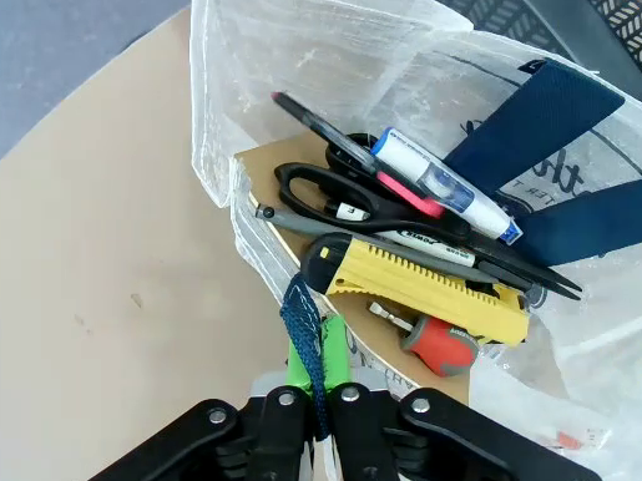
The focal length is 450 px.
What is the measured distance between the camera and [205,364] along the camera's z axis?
1.156 ft

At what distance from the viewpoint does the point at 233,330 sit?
35.6cm

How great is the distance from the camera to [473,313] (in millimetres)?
234

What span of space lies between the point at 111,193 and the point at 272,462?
32.8 cm

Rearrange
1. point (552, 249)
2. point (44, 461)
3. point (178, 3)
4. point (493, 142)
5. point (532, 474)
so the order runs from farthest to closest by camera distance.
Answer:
point (178, 3), point (44, 461), point (552, 249), point (493, 142), point (532, 474)

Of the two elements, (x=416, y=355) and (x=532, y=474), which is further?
(x=416, y=355)

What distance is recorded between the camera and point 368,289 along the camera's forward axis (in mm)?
227

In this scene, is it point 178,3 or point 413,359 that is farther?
point 178,3

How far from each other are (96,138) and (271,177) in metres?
0.212

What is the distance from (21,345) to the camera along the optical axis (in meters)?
0.338

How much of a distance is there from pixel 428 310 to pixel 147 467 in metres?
0.177

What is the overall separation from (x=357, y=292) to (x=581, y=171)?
129 millimetres

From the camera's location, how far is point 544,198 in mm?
232

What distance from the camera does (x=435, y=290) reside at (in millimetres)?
229

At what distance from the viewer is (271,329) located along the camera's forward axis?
14.11 inches

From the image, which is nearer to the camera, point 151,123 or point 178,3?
point 151,123

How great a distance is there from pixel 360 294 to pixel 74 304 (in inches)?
10.02

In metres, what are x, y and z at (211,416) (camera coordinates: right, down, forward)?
(-0.026, 0.041, 0.098)

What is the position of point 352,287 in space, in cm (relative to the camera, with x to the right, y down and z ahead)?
(1.6, 2.4, 22.8)

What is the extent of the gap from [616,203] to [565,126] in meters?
0.057

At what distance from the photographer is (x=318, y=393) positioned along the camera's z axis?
113 mm

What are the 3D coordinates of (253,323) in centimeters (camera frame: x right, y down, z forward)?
(-5.4, 6.7, 35.7)

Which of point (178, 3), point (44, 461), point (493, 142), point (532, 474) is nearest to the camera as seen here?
point (532, 474)
